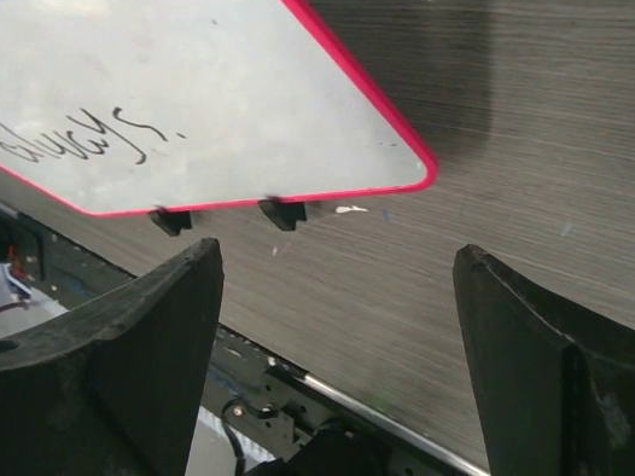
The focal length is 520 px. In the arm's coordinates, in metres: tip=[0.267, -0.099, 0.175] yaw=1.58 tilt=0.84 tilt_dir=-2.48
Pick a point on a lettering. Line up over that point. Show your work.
Lettering: at (92, 138)
Going straight down, the gripper lands at: (515, 163)
Error right in the image ≈ -0.264 m
Error up in the image ≈ 0.004 m
Image right, in the arm's axes = (cos(yaw), sin(yaw)) = (cos(1.58), sin(1.58)) = (-0.009, 1.000)
Image up, in the arm's axes = (-sin(yaw), cos(yaw)) = (-1.000, -0.009)
Move = error right × image right + error up × image up = -0.264 × (-0.009, 1.000) + 0.004 × (-1.000, -0.009) = (-0.002, -0.264) m
New position = tip + move = (0.267, -0.099) + (-0.002, -0.264) = (0.265, -0.363) m
Distance to move = √((-0.002)² + (-0.264)²) = 0.264 m
Lined up already (within 0.02 m)? 0.264 ≥ 0.02, so no
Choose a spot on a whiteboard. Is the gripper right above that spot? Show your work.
Whiteboard: at (88, 32)
Going straight down, the gripper lands at: (515, 163)
Error right in the image ≈ -0.164 m
Error up in the image ≈ 0.069 m
Image right, in the arm's axes = (cos(yaw), sin(yaw)) = (cos(1.58), sin(1.58)) = (-0.009, 1.000)
Image up, in the arm's axes = (-sin(yaw), cos(yaw)) = (-1.000, -0.009)
Move = error right × image right + error up × image up = -0.164 × (-0.009, 1.000) + 0.069 × (-1.000, -0.009) = (-0.068, -0.165) m
New position = tip + move = (0.267, -0.099) + (-0.068, -0.165) = (0.199, -0.264) m
Distance to move = √((-0.068)² + (-0.165)²) = 0.178 m
Lined up (within 0.02 m)? 0.178 ≥ 0.02, so no
